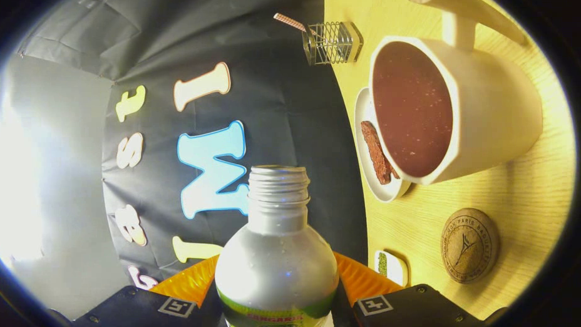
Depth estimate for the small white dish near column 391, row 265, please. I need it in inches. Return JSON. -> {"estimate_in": 10.0}
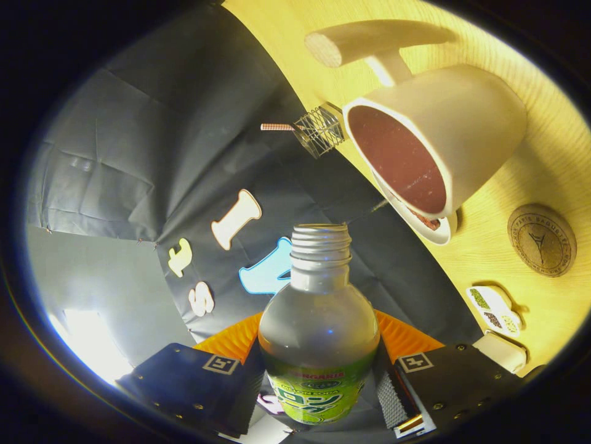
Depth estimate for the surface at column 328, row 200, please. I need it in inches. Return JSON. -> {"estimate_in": 26.0}
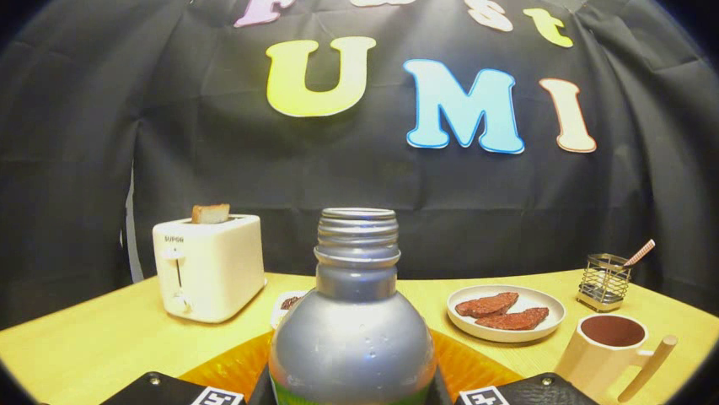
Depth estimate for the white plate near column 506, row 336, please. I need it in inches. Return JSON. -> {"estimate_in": 10.8}
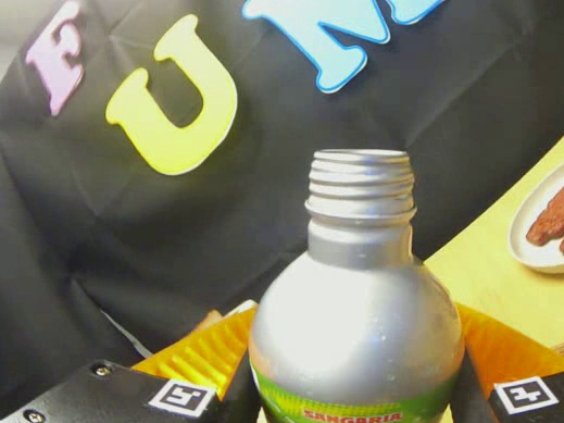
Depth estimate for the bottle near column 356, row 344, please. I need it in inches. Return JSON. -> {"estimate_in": 3.3}
